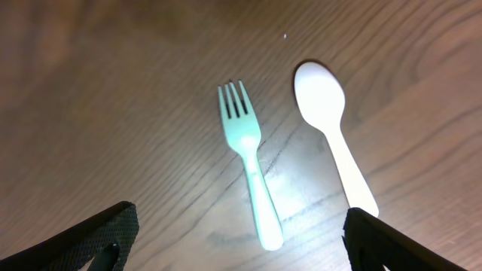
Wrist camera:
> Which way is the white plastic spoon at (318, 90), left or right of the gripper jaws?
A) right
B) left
A) right
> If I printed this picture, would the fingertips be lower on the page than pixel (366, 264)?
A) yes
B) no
B) no
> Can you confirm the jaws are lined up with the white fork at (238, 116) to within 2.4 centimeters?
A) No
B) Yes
B) Yes
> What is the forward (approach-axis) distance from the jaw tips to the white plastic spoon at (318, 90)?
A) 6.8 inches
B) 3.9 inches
B) 3.9 inches
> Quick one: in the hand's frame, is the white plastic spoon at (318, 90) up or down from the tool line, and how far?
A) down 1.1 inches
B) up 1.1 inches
B) up 1.1 inches
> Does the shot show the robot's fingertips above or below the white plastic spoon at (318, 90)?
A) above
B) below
B) below
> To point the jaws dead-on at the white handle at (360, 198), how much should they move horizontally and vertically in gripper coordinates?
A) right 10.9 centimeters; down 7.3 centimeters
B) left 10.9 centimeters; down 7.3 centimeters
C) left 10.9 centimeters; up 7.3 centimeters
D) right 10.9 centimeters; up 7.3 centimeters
A) right 10.9 centimeters; down 7.3 centimeters
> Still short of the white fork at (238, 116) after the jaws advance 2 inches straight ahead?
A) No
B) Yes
B) Yes
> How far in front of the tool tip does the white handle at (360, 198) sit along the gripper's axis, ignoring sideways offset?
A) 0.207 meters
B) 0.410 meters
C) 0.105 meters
C) 0.105 meters
